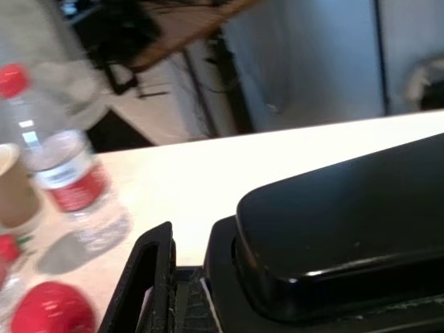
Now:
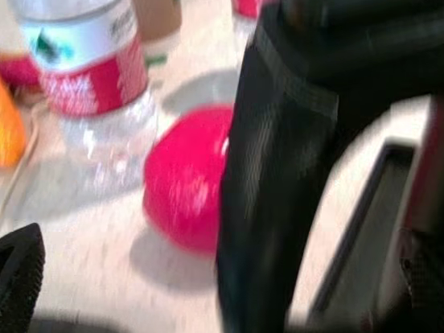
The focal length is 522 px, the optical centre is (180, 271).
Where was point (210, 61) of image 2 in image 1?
[65, 226]
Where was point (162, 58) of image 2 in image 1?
[29, 237]
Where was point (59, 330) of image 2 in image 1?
out of view
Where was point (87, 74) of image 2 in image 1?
out of view
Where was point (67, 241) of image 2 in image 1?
out of view
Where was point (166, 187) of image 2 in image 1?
out of view
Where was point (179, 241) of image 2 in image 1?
out of view
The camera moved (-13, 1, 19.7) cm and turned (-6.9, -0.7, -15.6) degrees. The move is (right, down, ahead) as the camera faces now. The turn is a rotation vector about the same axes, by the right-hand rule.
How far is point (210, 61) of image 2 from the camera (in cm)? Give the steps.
In image 1: (65, 226)
Lens distortion: small
With the camera's turn undone = (65, 226) rotated by (6.9, 0.7, 15.6) degrees = (94, 133)
Shift in x = 94 - 210 = -116 px
Pixels from centre = 94 - 180 = -86 px
Depth = (focal length × move right - pixels from centre × move ahead) / shift = (522 × (-13) - (-86) × 19.7) / (-116) = (-6786 - (-1694.2)) / (-116) = -5091.8 / (-116) = 43.9 cm
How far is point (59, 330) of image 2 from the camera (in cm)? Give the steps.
In image 1: out of view, so can't triangulate
Estimated depth ≈ 26.4 cm
